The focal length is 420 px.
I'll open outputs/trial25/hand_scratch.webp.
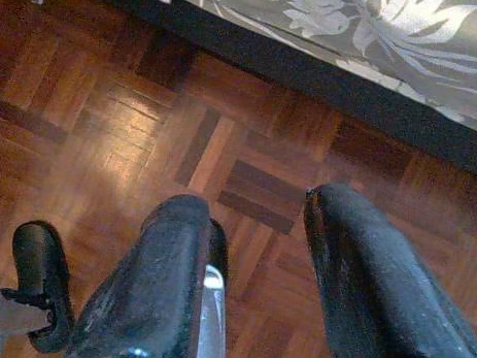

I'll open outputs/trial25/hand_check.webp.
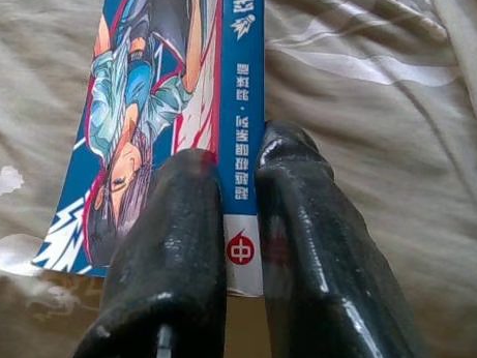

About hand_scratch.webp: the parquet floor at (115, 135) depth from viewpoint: 66.5 centimeters
